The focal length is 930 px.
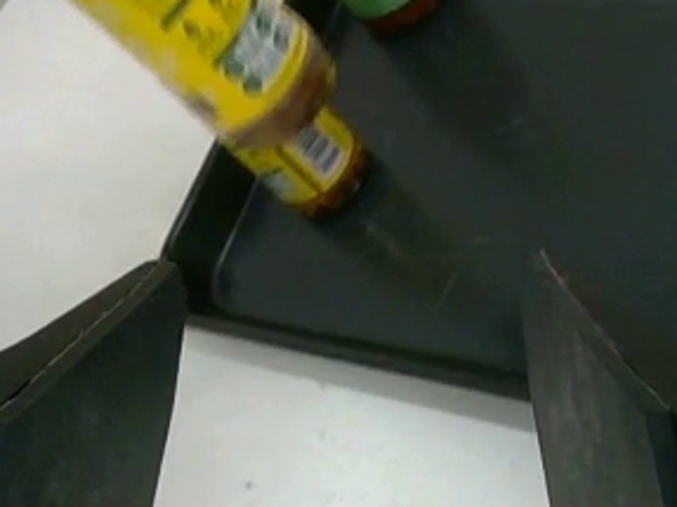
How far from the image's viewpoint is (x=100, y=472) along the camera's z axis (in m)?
0.111

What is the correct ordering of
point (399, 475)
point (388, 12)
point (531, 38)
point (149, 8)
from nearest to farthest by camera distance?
point (149, 8) < point (399, 475) < point (531, 38) < point (388, 12)

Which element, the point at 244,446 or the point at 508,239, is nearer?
the point at 508,239

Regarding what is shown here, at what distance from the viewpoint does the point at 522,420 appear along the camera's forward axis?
332mm

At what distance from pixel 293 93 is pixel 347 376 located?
0.137 meters

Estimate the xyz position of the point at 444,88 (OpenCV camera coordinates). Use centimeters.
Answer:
(5.0, -7.7, 42.8)

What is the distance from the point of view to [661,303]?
319 millimetres

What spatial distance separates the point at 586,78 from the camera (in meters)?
0.384

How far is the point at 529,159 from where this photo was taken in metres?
0.381

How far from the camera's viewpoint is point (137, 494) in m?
0.128

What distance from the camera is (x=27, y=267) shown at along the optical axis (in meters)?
0.547

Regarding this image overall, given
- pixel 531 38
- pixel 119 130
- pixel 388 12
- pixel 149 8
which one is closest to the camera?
pixel 149 8

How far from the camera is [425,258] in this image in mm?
387

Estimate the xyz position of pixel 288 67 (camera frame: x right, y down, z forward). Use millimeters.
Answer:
(-16, -59, 289)

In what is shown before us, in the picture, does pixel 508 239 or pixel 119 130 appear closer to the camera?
pixel 508 239

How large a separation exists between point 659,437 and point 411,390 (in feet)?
0.936

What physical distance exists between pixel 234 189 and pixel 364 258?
0.091 metres

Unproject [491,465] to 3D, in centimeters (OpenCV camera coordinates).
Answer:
(5.4, 7.3, 33.1)

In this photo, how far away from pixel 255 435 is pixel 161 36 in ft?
0.620

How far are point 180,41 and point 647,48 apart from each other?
0.670ft

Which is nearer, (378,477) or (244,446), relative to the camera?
(378,477)

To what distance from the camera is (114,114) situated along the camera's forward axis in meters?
0.576

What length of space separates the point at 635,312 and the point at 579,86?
109 millimetres
